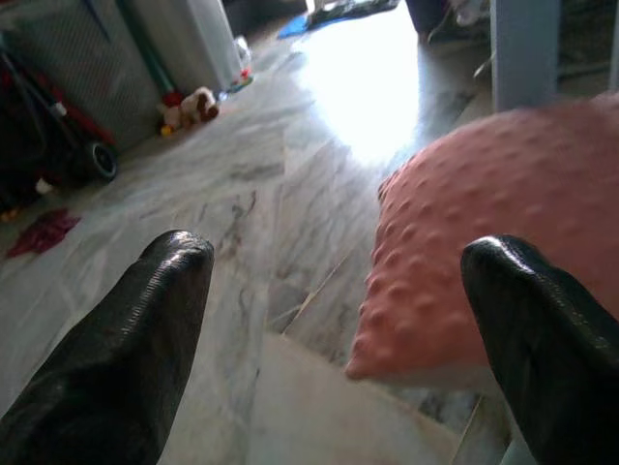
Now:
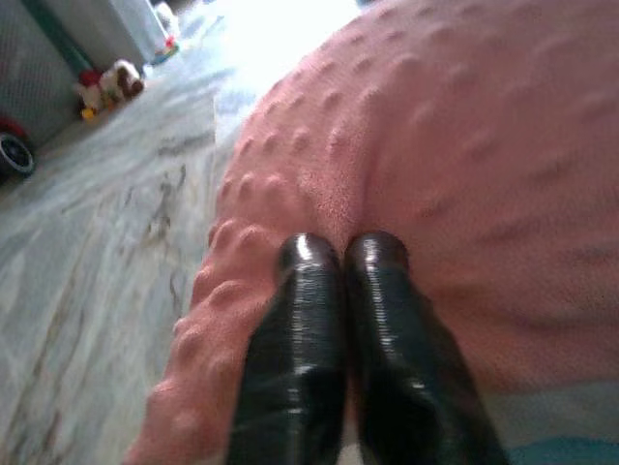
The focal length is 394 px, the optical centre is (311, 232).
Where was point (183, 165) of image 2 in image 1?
[254, 191]
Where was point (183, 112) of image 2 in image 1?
[255, 142]
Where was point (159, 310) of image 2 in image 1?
[228, 319]
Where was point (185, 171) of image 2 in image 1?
[255, 197]
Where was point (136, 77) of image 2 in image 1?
[213, 103]
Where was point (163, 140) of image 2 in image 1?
[236, 165]
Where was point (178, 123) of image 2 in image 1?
[250, 151]
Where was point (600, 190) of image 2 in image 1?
out of view
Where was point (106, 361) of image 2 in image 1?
hidden
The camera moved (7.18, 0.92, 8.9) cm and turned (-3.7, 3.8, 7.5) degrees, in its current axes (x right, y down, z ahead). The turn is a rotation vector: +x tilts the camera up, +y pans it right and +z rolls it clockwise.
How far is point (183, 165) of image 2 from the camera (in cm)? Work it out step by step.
Same point in image 1: (254, 191)
Lens distortion: small
Without the rotation = (254, 191) rotated by (3.7, -3.8, -7.5) degrees = (220, 174)
Shift in x = 220 - 183 = 37 px
Pixels from centre = 220 - 311 = -91 px
Depth = (focal length * move right - pixels from centre * move ahead) / shift = (394 * 7.18 - (-91) * 8.9) / 37 = (2828.92 - (-809.9)) / 37 = 3638.82 / 37 = 98.3 cm
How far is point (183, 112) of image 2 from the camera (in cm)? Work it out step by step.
Same point in image 1: (255, 142)
Lens distortion: small
Without the rotation = (255, 142) rotated by (3.7, -3.8, -7.5) degrees = (214, 124)
Shift in x = 214 - 183 = 31 px
Pixels from centre = 214 - 311 = -97 px
Depth = (focal length * move right - pixels from centre * move ahead) / shift = (394 * 7.18 - (-97) * 8.9) / 31 = (2828.92 - (-863.3)) / 31 = 3692.22 / 31 = 119.1 cm
